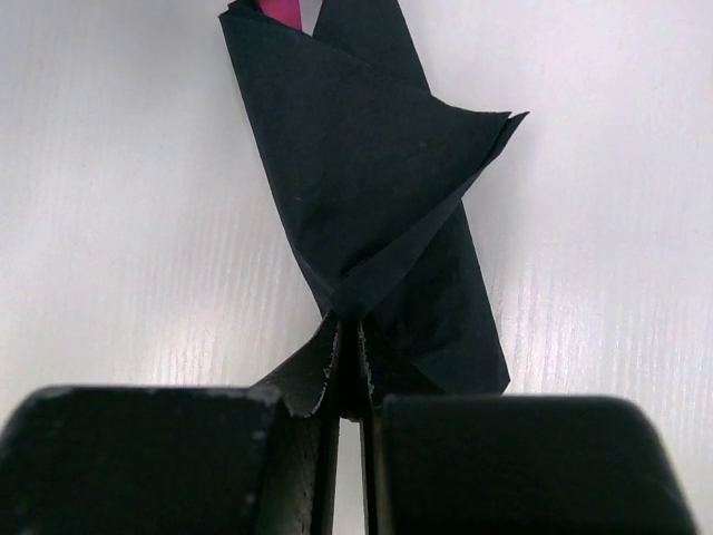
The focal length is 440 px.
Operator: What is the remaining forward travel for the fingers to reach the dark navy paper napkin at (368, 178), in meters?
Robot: 0.045 meters.
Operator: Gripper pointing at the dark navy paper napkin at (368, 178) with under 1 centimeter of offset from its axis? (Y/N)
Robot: N.
